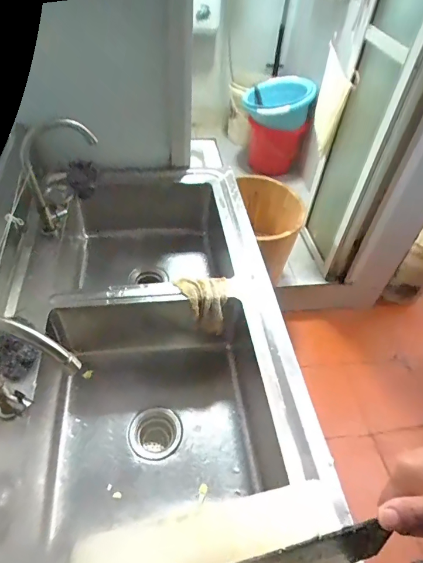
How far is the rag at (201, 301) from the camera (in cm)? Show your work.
Edges: (209, 277), (209, 333)
Actual size ≈ 11.8 cm
Size in the image = 333 - 277 = 56 px
Focal length ≈ 370 px
Distance = focal length × actual size / size in the image = 370 × 11.8 / 56 = 78.0 cm
